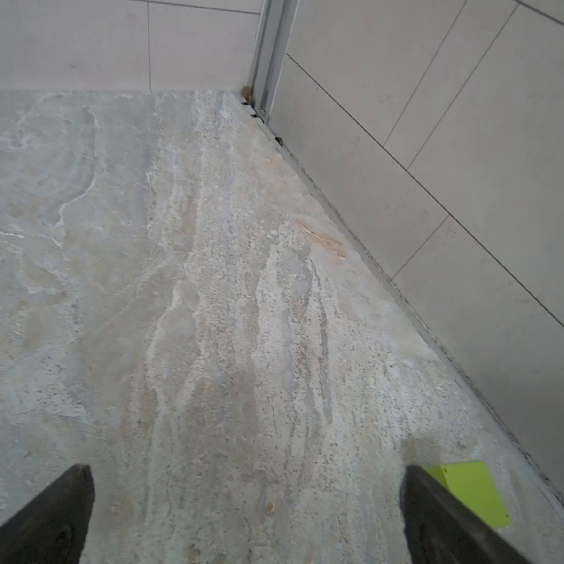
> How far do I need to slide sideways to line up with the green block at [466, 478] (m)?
Right 0.126 m.
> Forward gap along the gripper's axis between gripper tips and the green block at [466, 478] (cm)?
5.1 cm.
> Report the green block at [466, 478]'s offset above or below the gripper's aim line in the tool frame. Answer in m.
Down 0.069 m.
